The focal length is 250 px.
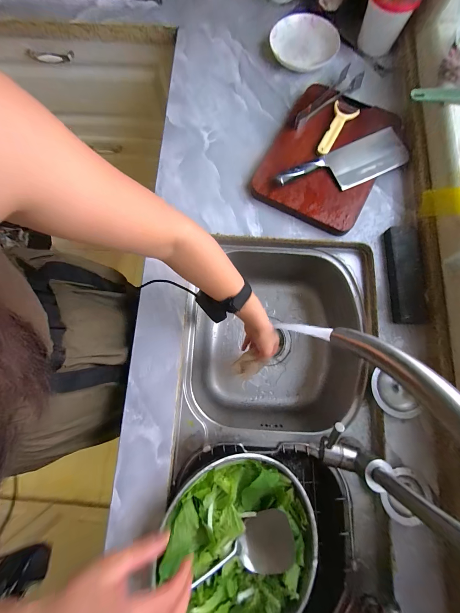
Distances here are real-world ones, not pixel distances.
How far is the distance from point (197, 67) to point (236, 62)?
10.5 cm

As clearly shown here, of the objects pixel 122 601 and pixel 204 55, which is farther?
pixel 204 55

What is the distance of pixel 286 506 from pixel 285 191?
62.0 cm

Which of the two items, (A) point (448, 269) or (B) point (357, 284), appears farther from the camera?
(B) point (357, 284)

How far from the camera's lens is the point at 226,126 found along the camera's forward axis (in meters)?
0.627

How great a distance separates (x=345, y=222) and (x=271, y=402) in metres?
0.477

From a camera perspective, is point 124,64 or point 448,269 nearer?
point 448,269

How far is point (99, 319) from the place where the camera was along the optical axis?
45.6 cm

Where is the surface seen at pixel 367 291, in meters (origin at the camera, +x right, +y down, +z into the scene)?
(0.304, -0.033, 0.557)

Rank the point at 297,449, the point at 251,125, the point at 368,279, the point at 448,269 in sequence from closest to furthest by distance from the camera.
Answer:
the point at 448,269 → the point at 297,449 → the point at 368,279 → the point at 251,125

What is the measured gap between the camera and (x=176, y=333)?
515 millimetres

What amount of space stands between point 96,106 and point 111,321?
37.24 inches

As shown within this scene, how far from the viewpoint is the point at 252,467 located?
0.470 m

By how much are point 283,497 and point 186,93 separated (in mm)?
934

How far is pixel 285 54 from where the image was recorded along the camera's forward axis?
0.672m

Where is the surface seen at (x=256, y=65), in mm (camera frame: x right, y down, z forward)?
(68, -629, 657)

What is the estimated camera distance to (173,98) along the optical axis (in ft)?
2.136

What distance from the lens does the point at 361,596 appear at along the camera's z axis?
43.4 cm

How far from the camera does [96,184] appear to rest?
23.3cm

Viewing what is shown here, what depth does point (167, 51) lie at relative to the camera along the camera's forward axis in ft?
2.564

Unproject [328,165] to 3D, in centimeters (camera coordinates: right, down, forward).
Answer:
(21.9, -31.4, 55.9)

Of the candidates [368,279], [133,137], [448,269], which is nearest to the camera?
[448,269]

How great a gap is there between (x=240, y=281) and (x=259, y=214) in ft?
0.719
